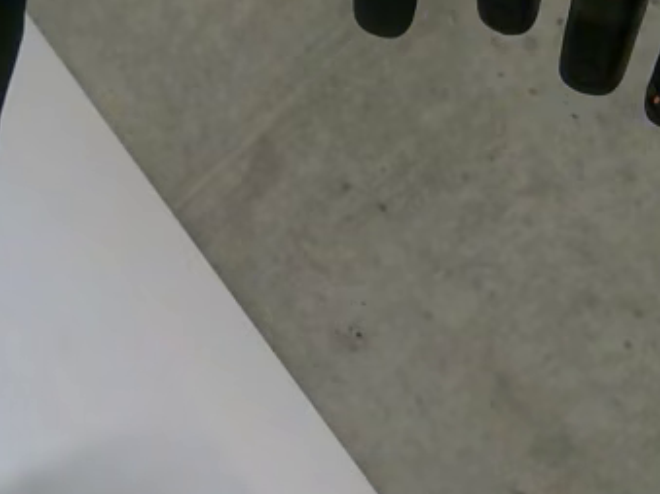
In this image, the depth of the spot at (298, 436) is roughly 67.5 cm.
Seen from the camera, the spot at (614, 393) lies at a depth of 63.1 cm.
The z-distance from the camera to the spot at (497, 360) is 66.3 cm.
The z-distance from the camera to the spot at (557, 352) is 64.5 cm.
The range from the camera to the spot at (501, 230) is 65.8 cm.
